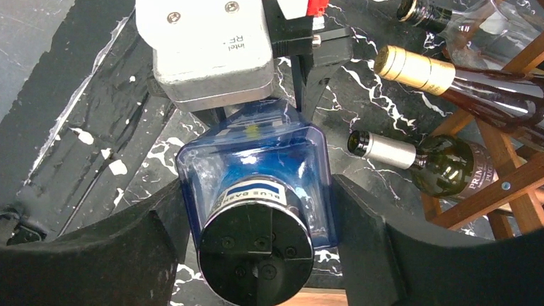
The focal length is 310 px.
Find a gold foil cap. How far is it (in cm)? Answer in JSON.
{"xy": [404, 67], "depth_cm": 26.3}
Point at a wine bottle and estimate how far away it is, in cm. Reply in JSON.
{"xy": [488, 32], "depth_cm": 32.3}
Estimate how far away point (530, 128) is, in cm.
27.4
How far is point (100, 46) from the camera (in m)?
0.35
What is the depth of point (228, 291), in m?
0.10
